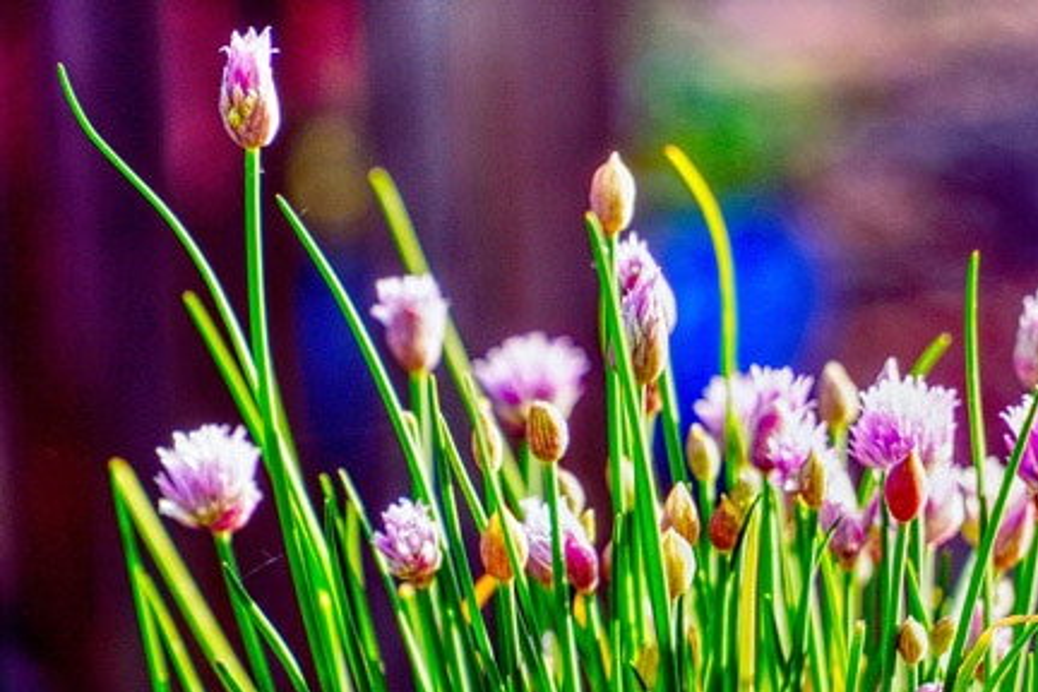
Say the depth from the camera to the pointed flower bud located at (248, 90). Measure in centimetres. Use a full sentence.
The estimated depth of the pointed flower bud located at (248, 90) from the camera is 44.5 cm.

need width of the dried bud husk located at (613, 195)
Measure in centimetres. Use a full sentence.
Side to side, the width of the dried bud husk located at (613, 195) is about 0.9 cm.

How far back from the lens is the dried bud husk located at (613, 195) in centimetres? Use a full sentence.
Measured from the camera, the dried bud husk located at (613, 195) is 46.9 cm away.

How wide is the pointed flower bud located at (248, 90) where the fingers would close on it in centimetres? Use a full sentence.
For the pointed flower bud located at (248, 90), the width is 1.0 cm.

